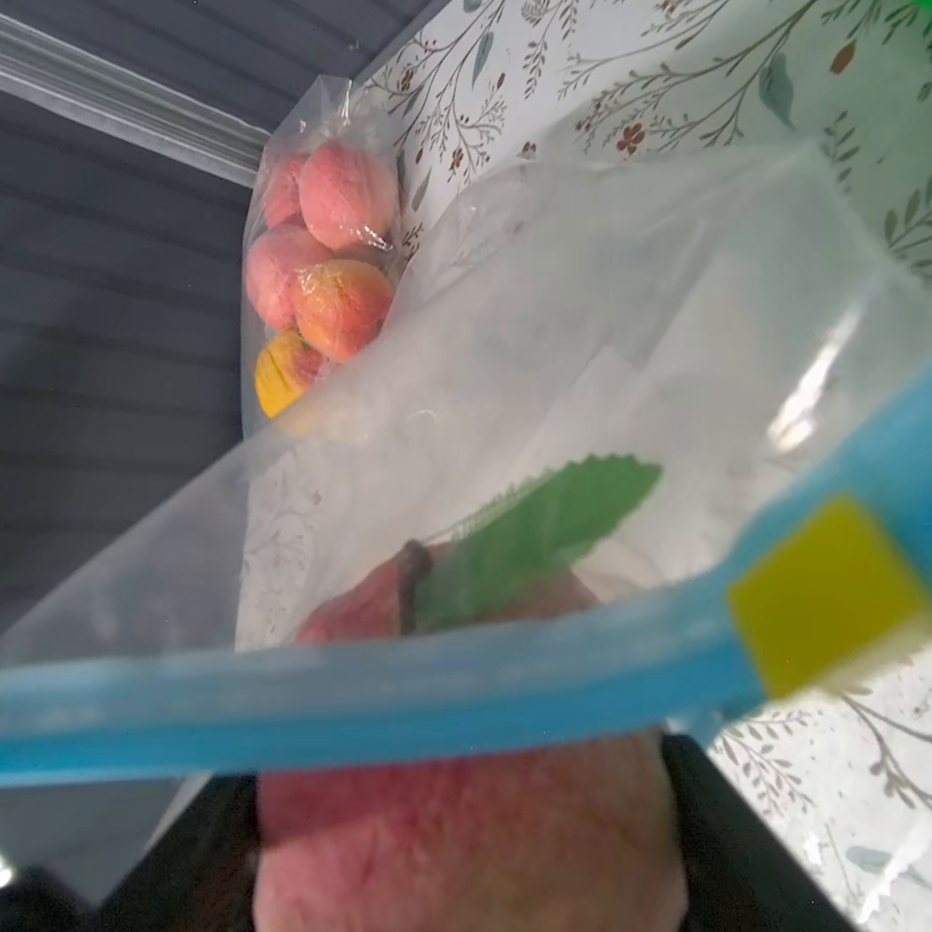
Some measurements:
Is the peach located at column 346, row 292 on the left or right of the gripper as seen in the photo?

left

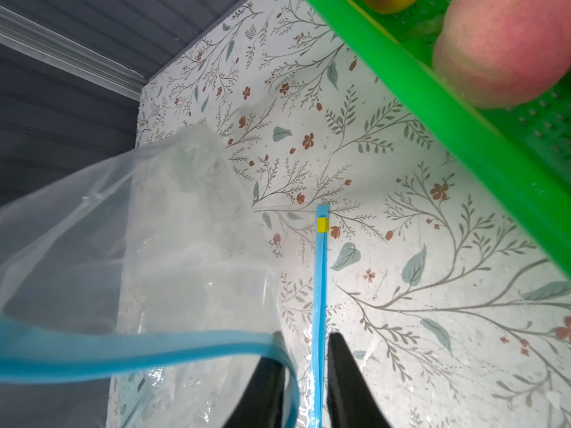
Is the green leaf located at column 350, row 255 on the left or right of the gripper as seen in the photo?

right

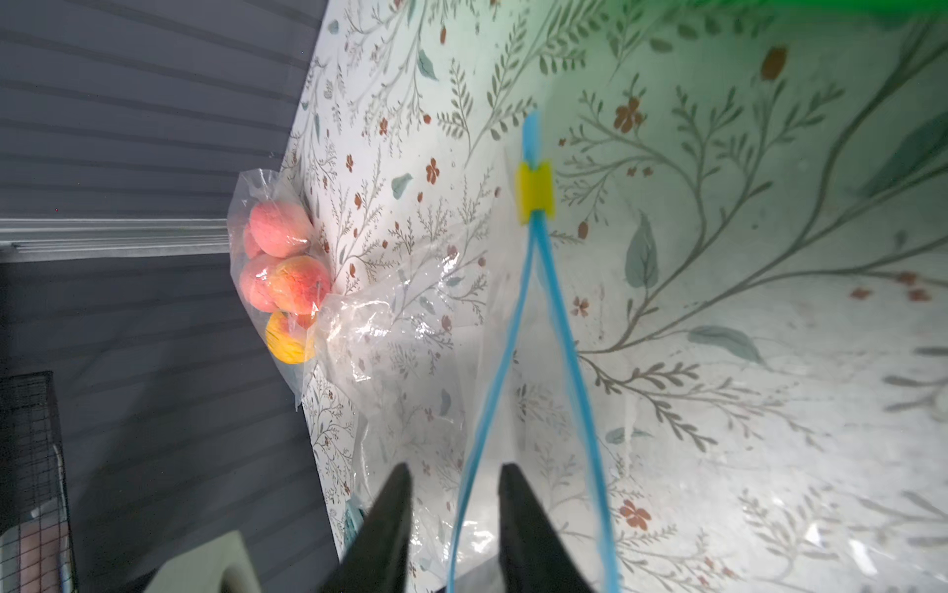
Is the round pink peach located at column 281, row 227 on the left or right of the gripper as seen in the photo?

left

